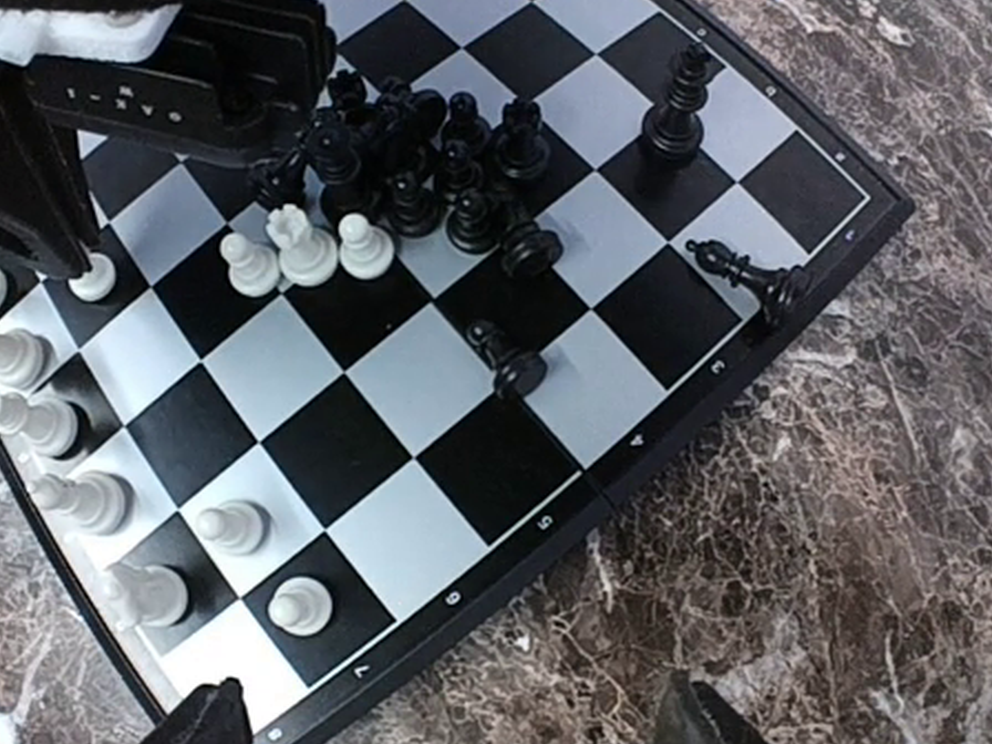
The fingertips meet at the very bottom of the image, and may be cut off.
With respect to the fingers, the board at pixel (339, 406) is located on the left.
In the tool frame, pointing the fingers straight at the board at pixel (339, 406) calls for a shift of 0.031 m to the left and 0.021 m down.
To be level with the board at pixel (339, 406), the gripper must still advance 0.120 m.
